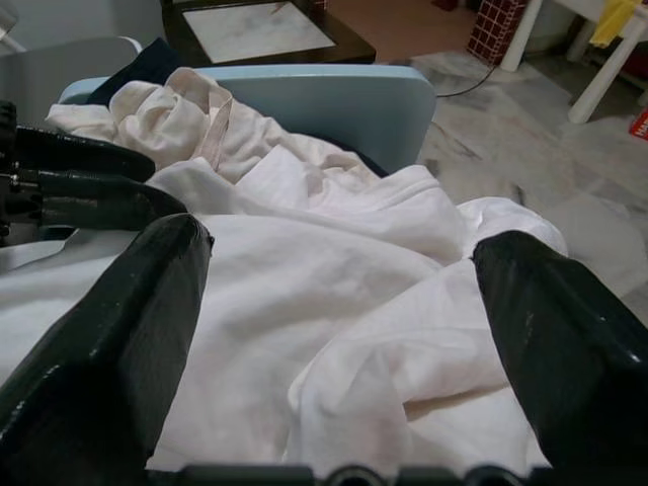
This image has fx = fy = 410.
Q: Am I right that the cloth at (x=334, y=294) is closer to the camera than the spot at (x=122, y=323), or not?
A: No.
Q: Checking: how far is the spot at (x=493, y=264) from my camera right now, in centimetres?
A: 9.3cm.
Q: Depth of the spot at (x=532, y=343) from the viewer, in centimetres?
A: 7.6cm.
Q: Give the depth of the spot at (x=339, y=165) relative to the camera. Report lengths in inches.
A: 14.1in.
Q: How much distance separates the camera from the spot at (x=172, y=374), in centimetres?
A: 7.6cm.
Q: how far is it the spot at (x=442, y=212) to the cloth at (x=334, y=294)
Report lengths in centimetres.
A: 9.3cm.
